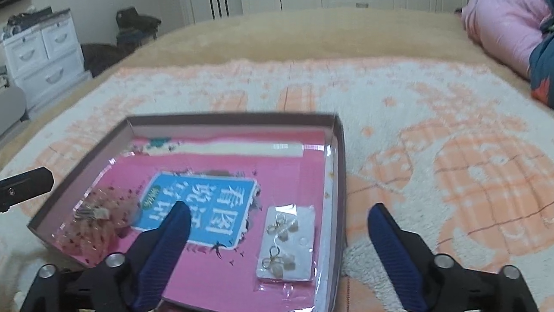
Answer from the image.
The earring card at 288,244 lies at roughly 0.19m from the camera.
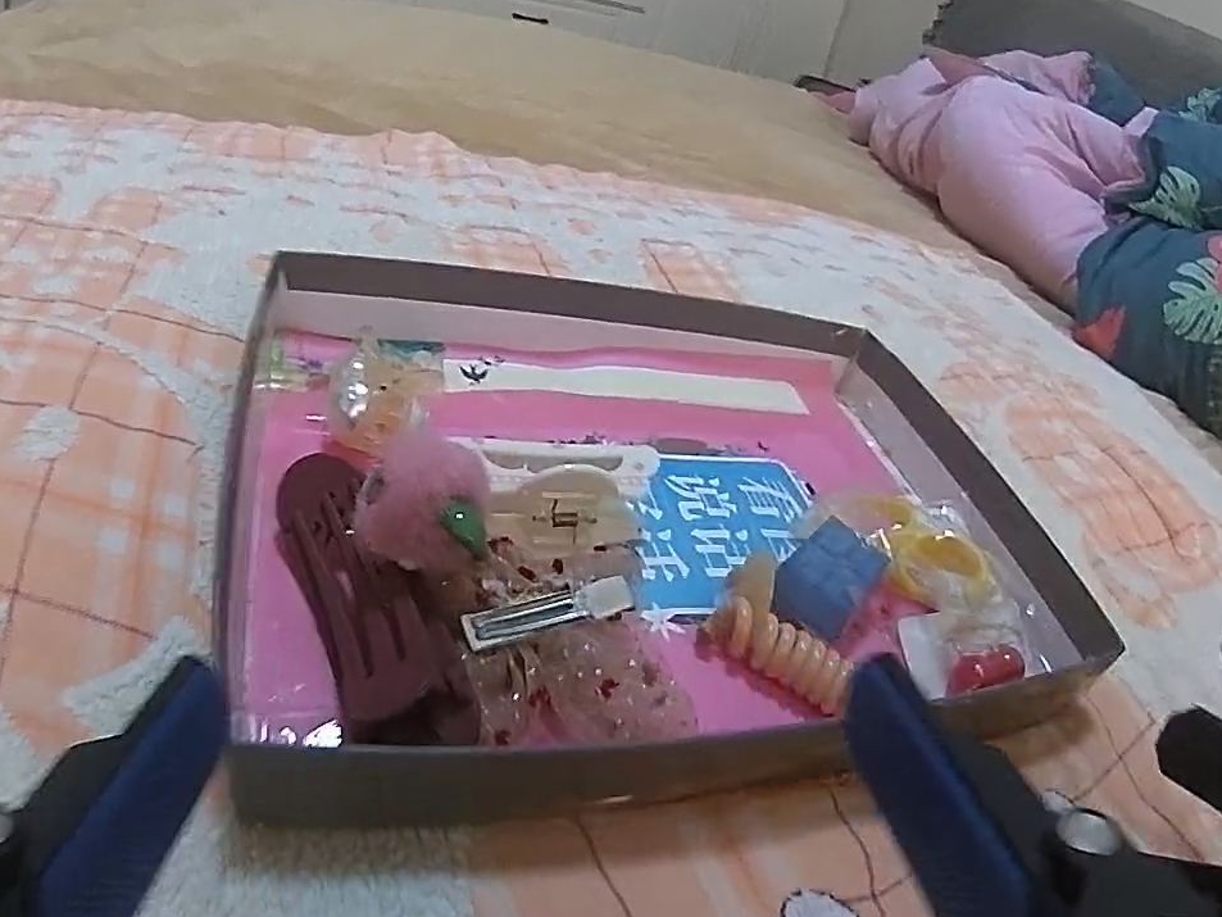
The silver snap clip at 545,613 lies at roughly 0.20m from the camera.
